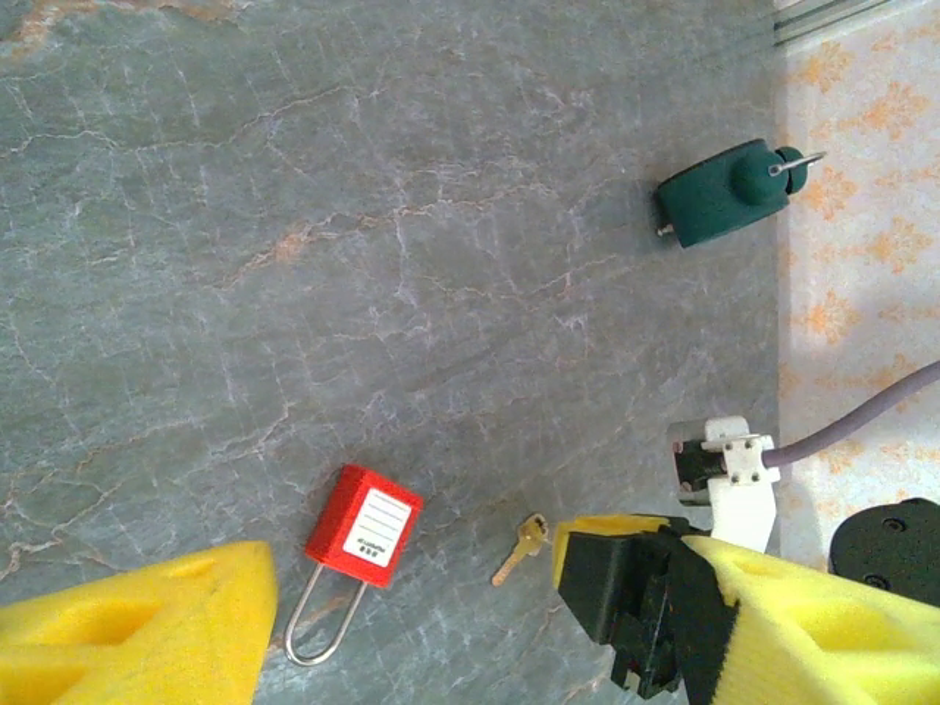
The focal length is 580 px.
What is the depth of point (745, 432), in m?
0.283
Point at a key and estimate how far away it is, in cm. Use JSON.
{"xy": [517, 548], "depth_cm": 35.3}
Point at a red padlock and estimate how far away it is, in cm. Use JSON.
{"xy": [363, 526], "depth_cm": 26.1}
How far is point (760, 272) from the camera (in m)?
0.594
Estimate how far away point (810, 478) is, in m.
0.657
